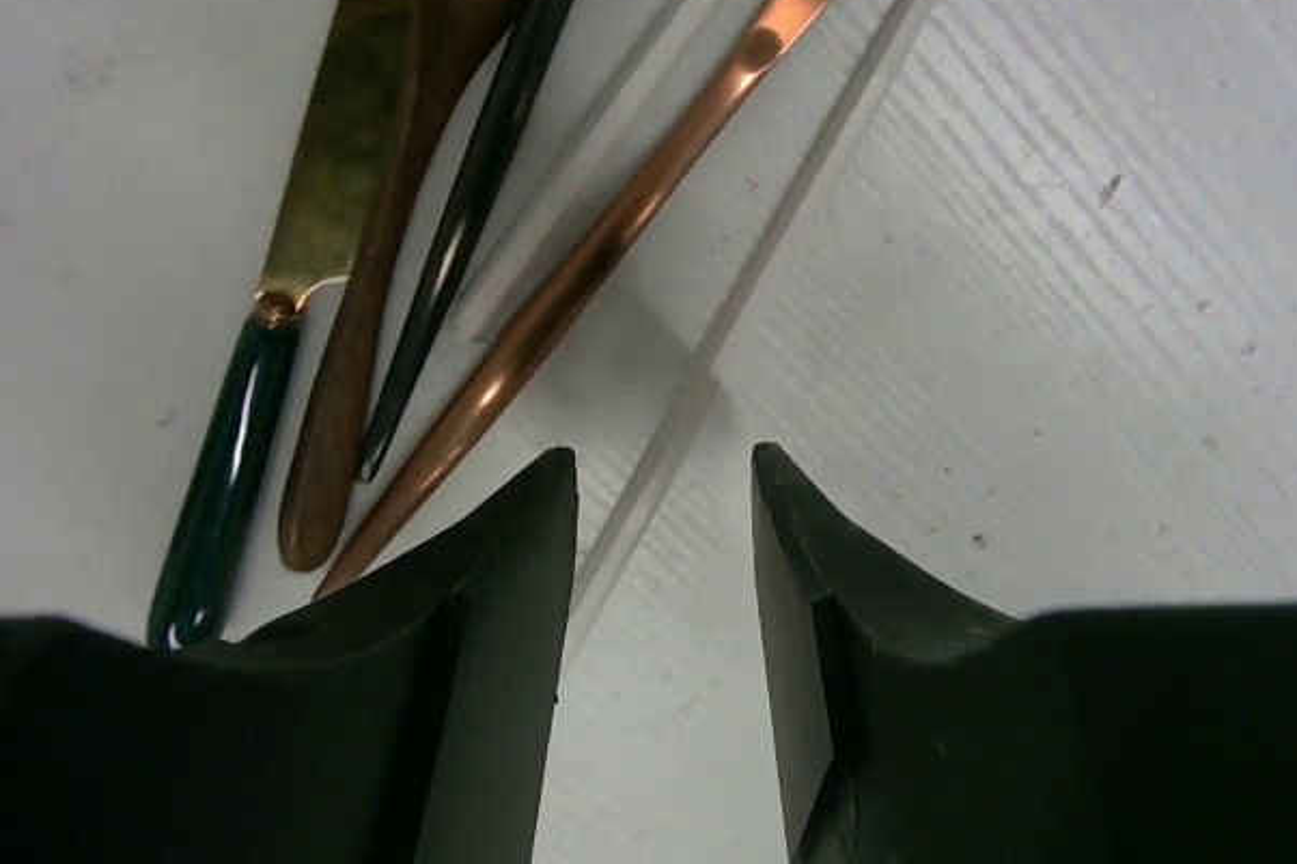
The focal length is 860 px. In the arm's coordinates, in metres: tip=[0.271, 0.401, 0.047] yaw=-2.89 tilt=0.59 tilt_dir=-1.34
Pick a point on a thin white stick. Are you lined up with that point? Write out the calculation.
Thin white stick: at (703, 363)
Going straight down, the gripper lands at: (666, 424)
Error right in the picture ≈ 0.007 m
Error up in the picture ≈ 0.013 m
Picture right, in the arm's axes = (cos(yaw), sin(yaw)) = (cos(-2.89), sin(-2.89)) = (-0.969, -0.249)
Picture up, in the arm's axes = (-sin(yaw), cos(yaw)) = (0.249, -0.969)
Move = error right * picture right + error up * picture up = 0.007 * (-0.969, -0.249) + 0.013 * (0.249, -0.969) = (-0.004, -0.014) m
Goal = tip + move = (0.271, 0.401) + (-0.004, -0.014) = (0.267, 0.387) m
Length of the move = sqrt((-0.004)^2 + (-0.014)^2) = 0.015 m
Lined up (within 0.02 m)? 0.015 < 0.02, so yes
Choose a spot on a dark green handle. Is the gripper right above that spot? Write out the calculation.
Dark green handle: at (238, 434)
Going straight down, the gripper lands at: (666, 424)
Error right in the picture ≈ -0.081 m
Error up in the picture ≈ 0.000 m
Picture right, in the arm's axes = (cos(yaw), sin(yaw)) = (cos(-2.89), sin(-2.89)) = (-0.969, -0.249)
Picture up, in the arm's axes = (-sin(yaw), cos(yaw)) = (0.249, -0.969)
Move = error right * picture right + error up * picture up = -0.081 * (-0.969, -0.249) + 0.000 * (0.249, -0.969) = (0.078, 0.020) m
Goal = tip + move = (0.271, 0.401) + (0.078, 0.020) = (0.349, 0.421) m
Length of the move = sqrt(0.078^2 + 0.020^2) = 0.081 m
Lined up (within 0.02 m)? 0.081 >= 0.02, so no
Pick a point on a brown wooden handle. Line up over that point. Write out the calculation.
Brown wooden handle: at (378, 304)
Going straight down, the gripper lands at: (666, 424)
Error right in the picture ≈ -0.052 m
Error up in the picture ≈ 0.025 m
Picture right, in the arm's axes = (cos(yaw), sin(yaw)) = (cos(-2.89), sin(-2.89)) = (-0.969, -0.249)
Picture up, in the arm's axes = (-sin(yaw), cos(yaw)) = (0.249, -0.969)
Move = error right * picture right + error up * picture up = -0.052 * (-0.969, -0.249) + 0.025 * (0.249, -0.969) = (0.057, -0.011) m
Goal = tip + move = (0.271, 0.401) + (0.057, -0.011) = (0.328, 0.390) m
Length of the move = sqrt(0.057^2 + (-0.011)^2) = 0.058 m
Lined up already (within 0.02 m)? 0.058 >= 0.02, so no
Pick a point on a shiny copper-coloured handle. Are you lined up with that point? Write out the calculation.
Shiny copper-coloured handle: at (647, 197)
Going straight down, the gripper lands at: (666, 424)
Error right in the picture ≈ -0.002 m
Error up in the picture ≈ 0.044 m
Picture right, in the arm's axes = (cos(yaw), sin(yaw)) = (cos(-2.89), sin(-2.89)) = (-0.969, -0.249)
Picture up, in the arm's axes = (-sin(yaw), cos(yaw)) = (0.249, -0.969)
Move = error right * picture right + error up * picture up = -0.002 * (-0.969, -0.249) + 0.044 * (0.249, -0.969) = (0.013, -0.042) m
Goal = tip + move = (0.271, 0.401) + (0.013, -0.042) = (0.284, 0.359) m
Length of the move = sqrt(0.013^2 + (-0.042)^2) = 0.044 m
Lined up (within 0.02 m)? 0.044 >= 0.02, so no
